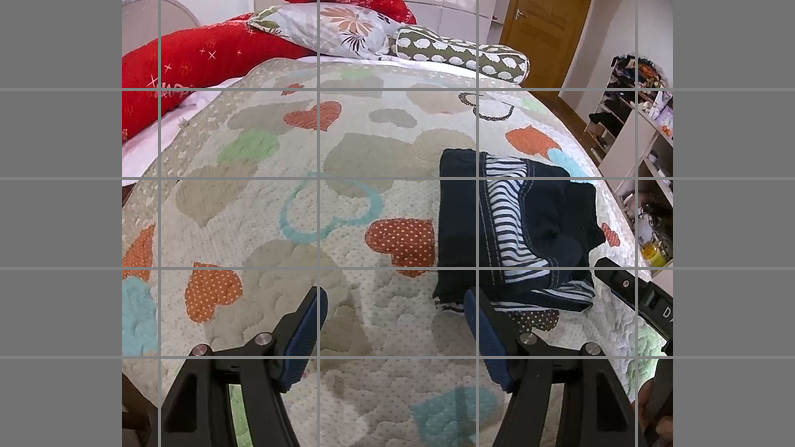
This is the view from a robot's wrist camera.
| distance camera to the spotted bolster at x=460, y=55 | 0.537 m |
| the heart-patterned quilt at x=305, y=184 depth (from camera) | 0.233 m |
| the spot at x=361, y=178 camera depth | 0.244 m |
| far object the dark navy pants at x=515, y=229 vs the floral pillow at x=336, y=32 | the floral pillow |
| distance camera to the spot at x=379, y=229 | 0.207 m |
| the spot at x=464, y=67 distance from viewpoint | 0.563 m |
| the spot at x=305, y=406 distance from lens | 0.115 m |
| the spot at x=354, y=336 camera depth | 0.150 m |
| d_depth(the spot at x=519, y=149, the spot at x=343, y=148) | 0.041 m |
